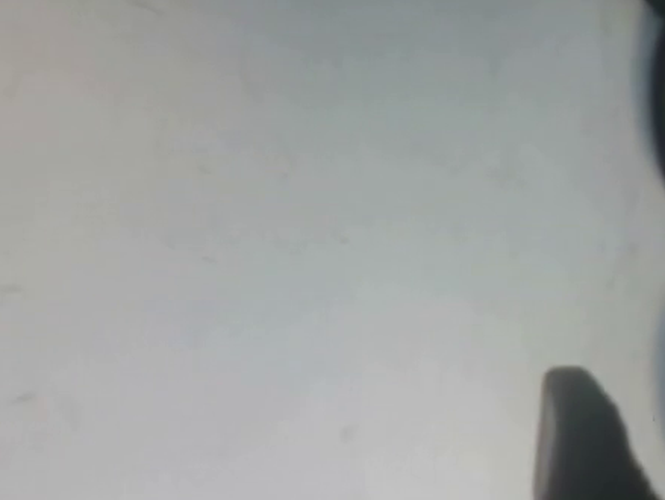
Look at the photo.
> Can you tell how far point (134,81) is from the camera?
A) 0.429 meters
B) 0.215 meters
B) 0.215 meters
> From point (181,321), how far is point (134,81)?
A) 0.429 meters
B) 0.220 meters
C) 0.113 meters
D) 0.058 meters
D) 0.058 meters
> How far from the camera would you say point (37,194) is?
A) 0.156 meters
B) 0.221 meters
B) 0.221 meters
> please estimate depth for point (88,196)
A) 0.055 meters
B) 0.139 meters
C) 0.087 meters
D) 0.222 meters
D) 0.222 meters
